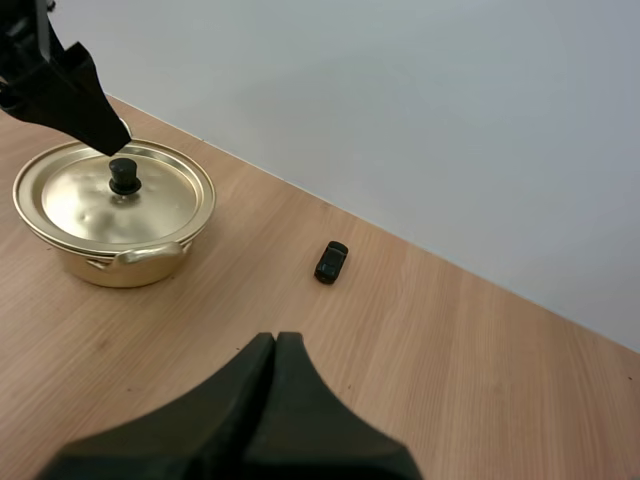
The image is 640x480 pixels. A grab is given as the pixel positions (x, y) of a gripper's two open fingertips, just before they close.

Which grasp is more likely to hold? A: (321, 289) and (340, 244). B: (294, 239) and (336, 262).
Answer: A

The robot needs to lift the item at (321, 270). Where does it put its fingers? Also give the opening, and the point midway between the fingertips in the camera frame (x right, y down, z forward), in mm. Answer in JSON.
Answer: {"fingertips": [[312, 256], [348, 273]], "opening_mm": 48, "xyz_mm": [10, 25, 472]}

